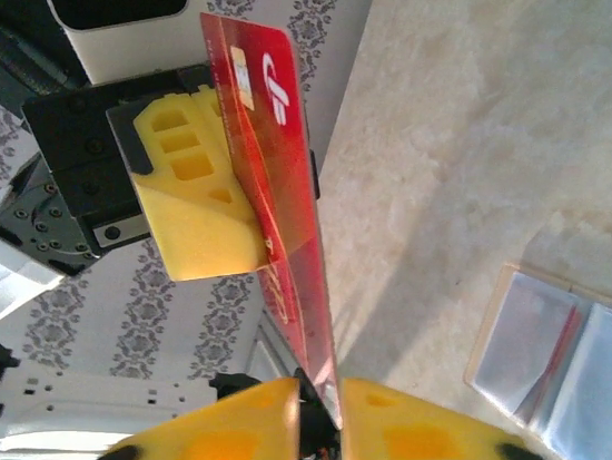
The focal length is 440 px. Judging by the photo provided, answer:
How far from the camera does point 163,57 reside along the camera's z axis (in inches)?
6.39

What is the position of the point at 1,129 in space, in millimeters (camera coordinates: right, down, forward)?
(-427, -140, 620)

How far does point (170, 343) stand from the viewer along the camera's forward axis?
2.567ft

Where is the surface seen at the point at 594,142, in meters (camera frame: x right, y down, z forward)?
(0.201, -0.061, 0.297)

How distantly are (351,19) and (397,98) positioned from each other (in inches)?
11.56

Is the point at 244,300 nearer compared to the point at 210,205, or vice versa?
the point at 210,205

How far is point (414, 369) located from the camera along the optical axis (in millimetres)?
412

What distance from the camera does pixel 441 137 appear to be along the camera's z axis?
1.493 feet

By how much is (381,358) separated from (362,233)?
6.45 inches

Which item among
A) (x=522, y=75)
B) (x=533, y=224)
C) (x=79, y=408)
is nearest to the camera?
(x=533, y=224)

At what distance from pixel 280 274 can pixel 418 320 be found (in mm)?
344

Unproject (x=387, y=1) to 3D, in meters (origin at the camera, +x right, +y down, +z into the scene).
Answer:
(0.121, -0.337, 0.644)

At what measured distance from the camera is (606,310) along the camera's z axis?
0.26 m

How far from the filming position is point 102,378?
1.431ft

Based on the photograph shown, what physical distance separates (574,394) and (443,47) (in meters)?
0.38

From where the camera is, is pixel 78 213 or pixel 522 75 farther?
pixel 522 75

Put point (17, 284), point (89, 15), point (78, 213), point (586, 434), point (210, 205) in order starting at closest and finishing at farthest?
point (210, 205)
point (89, 15)
point (78, 213)
point (586, 434)
point (17, 284)

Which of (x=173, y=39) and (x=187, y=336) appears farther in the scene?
(x=187, y=336)

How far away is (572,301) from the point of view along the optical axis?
282 mm

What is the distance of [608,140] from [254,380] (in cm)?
41.1

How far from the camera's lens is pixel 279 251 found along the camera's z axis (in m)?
0.10

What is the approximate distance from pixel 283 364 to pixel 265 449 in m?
0.65

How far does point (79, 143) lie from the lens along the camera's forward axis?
0.505 ft
